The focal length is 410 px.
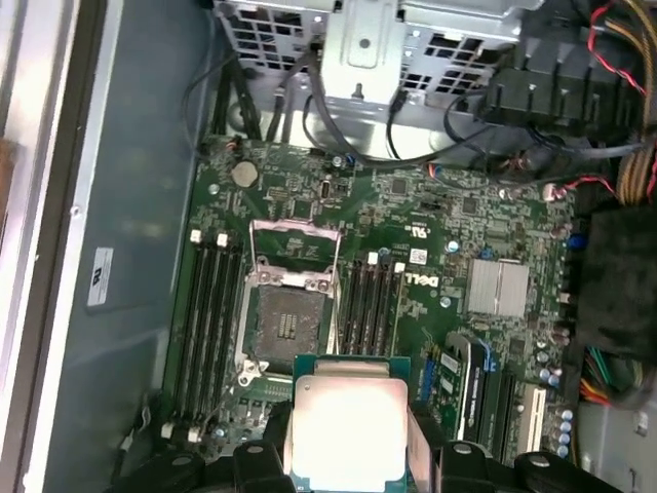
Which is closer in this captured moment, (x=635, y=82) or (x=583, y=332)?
(x=635, y=82)

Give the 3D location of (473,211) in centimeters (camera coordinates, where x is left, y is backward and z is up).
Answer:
(-11.8, -32.6, 3.2)

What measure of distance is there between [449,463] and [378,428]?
5.1cm

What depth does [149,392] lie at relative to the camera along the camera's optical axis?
0.308m

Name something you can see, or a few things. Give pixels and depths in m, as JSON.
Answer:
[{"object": "cpu", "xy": [343, 426], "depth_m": 0.148}, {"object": "open black socket", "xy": [288, 325], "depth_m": 0.319}]

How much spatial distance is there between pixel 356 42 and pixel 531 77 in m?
0.112

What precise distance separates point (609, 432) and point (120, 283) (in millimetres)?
347

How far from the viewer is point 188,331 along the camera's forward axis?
1.036ft

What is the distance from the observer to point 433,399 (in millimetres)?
295

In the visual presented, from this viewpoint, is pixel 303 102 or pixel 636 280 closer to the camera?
pixel 636 280

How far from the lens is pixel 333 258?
324mm

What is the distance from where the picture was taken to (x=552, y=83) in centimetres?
25.5

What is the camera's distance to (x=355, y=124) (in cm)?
34.3

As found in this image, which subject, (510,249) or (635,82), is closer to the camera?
(635,82)

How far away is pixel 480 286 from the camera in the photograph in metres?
0.313

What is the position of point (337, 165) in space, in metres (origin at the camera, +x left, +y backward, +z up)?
(-0.009, -0.327, 0.068)

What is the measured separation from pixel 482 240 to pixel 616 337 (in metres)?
0.110

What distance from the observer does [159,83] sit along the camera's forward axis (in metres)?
0.248
